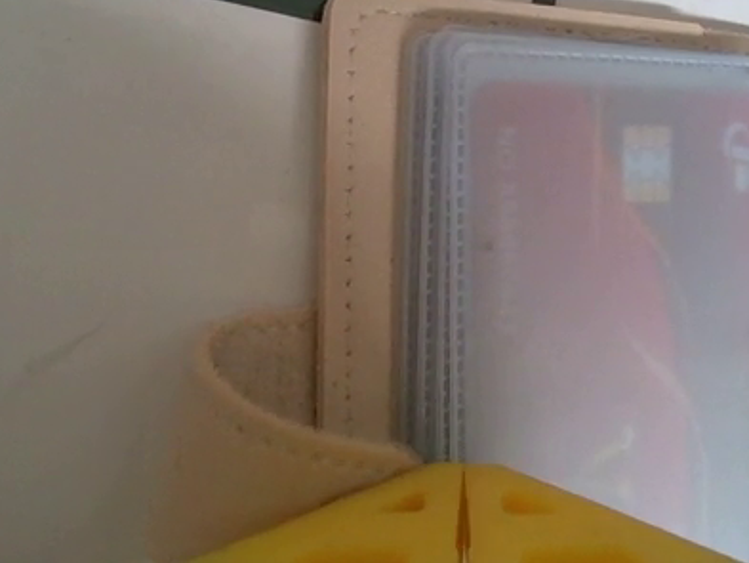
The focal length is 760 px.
Prompt: Suppose the curled strap at pixel x=258, y=392 leans over sideways onto the red credit card at pixel x=629, y=258. Which side of the curled strap at pixel x=258, y=392 should be propped, left or right, camera's view?
Response: right

Prompt: After swapping the positions of the red credit card at pixel x=629, y=258 and the curled strap at pixel x=258, y=392 in an editor, which side of the curled strap at pixel x=258, y=392 is the red credit card at pixel x=629, y=258 on, left or right?
Response: left

